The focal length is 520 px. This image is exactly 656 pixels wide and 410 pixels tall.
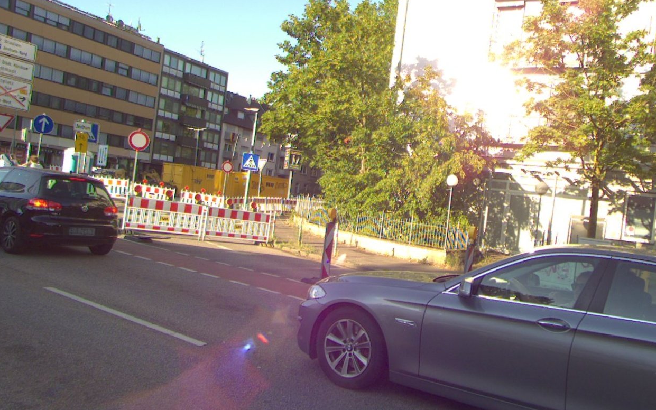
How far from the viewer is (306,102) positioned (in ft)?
63.3

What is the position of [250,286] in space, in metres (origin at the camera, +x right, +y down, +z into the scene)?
(-1.32, 1.34, 9.14)

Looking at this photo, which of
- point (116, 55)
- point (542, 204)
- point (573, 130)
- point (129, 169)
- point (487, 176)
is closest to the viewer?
point (573, 130)

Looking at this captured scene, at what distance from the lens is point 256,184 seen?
169ft

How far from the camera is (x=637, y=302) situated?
3508 mm

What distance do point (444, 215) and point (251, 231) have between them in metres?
7.82

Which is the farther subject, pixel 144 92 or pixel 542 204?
pixel 144 92

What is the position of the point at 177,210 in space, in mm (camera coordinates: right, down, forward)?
(-4337, 139, 15725)

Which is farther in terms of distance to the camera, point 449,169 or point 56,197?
point 449,169

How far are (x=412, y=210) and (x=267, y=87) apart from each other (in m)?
11.5

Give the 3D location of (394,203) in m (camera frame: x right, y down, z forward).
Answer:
(2.28, -0.06, 17.73)

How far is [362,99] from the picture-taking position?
19889 millimetres

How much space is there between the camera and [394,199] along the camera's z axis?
703 inches

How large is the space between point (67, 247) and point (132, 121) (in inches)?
2480

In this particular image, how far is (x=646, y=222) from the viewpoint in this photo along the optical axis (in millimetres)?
16835

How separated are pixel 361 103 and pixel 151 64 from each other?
5896 cm

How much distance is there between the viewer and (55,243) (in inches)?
372

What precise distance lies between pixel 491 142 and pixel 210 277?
12.7m

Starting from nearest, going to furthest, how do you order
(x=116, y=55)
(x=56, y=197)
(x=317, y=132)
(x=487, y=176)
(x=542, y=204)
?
(x=56, y=197) → (x=542, y=204) → (x=487, y=176) → (x=317, y=132) → (x=116, y=55)

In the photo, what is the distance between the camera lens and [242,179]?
51362mm

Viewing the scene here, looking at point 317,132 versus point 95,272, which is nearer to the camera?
point 95,272

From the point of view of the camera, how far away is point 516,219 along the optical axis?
1927 centimetres

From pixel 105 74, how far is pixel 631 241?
205 ft
